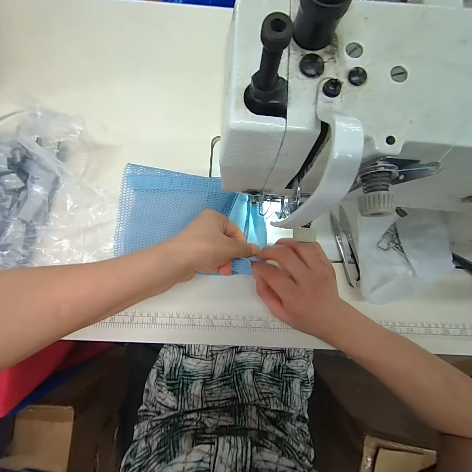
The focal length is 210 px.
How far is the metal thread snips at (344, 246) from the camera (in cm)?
30.0
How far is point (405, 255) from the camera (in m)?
0.27
